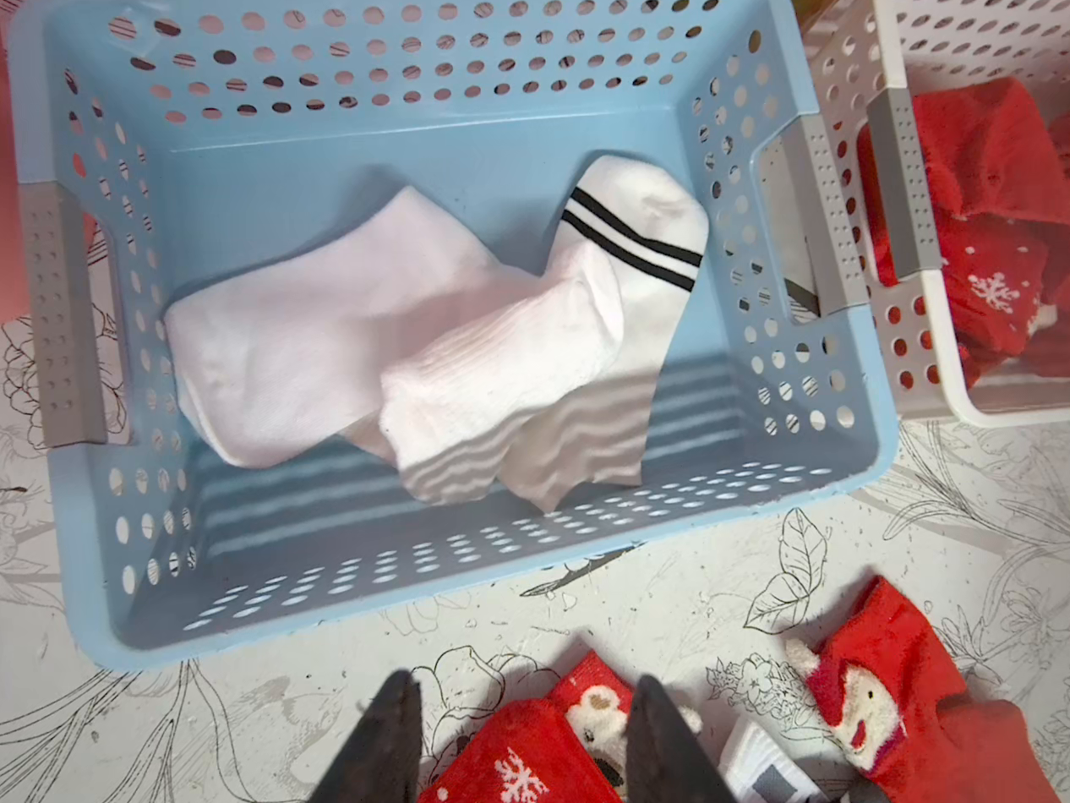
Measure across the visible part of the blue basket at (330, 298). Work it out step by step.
Real size ~ 29.2 cm
Edge pixels: (34, 335), (850, 234)
Apparent size = sqrt((850 - 34)**2 + (335 - 234)**2) = 822 px
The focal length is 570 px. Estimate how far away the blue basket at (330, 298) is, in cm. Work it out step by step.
Depth = focal length * real size / apparent size = 570 * 29.2 / 822 = 20.2 cm
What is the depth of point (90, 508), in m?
0.169
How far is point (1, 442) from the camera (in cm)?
23.8
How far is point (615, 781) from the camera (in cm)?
25.8
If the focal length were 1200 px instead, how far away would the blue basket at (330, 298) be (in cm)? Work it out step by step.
Depth = focal length * real size / apparent size = 1200 * 29.2 / 822 = 42.6 cm
